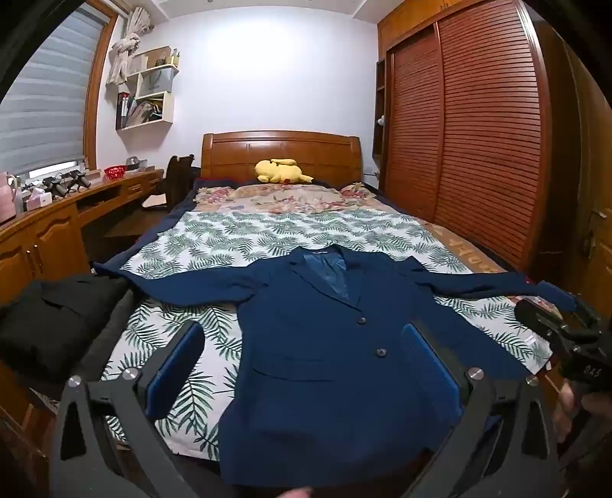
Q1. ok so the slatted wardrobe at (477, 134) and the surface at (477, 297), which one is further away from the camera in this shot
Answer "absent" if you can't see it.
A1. slatted wardrobe at (477, 134)

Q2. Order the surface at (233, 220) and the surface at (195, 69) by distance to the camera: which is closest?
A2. surface at (233, 220)

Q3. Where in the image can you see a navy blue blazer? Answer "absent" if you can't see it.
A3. (325, 344)

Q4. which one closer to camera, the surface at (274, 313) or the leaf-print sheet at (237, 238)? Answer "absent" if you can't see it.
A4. surface at (274, 313)

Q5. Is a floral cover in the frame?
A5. Yep

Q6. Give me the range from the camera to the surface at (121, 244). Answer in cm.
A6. 110.4

